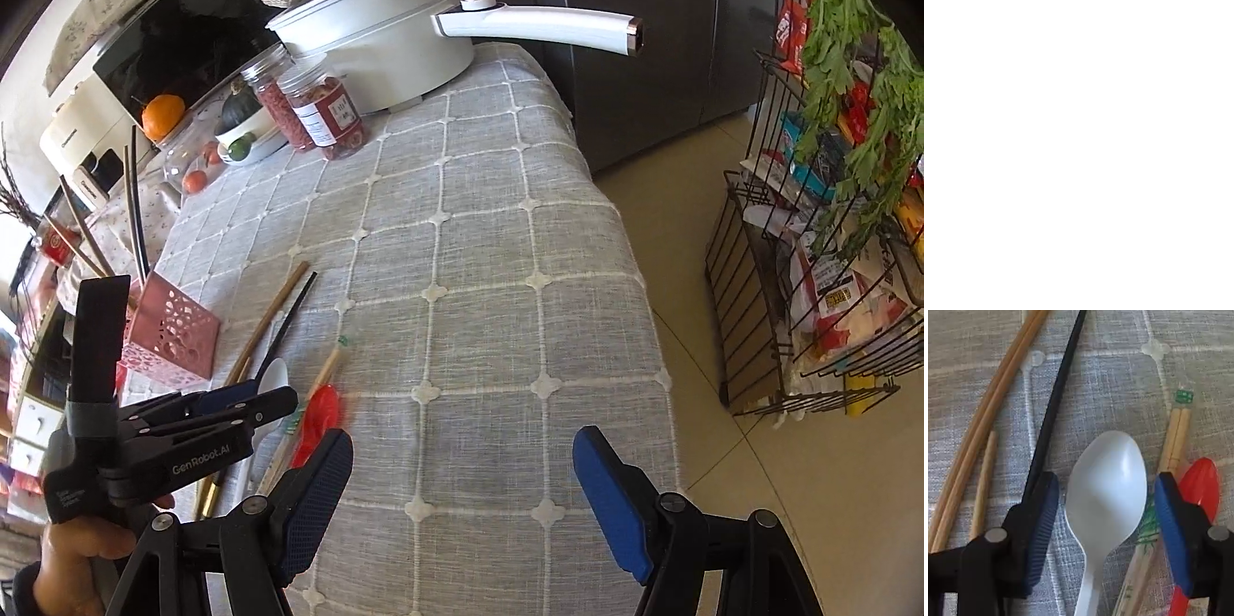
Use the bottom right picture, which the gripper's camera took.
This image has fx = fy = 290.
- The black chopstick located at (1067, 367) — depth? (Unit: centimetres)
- About 13.8 cm.
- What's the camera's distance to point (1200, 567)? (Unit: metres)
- 0.072 m or so.
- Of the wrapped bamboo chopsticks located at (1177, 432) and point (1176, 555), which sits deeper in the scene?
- That would be the wrapped bamboo chopsticks located at (1177, 432).
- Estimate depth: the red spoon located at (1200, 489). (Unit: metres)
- 0.128 m.
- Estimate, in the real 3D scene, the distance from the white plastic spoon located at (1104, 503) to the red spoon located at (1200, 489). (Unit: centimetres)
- Roughly 4.6 cm.
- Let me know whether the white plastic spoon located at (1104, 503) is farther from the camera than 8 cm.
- yes
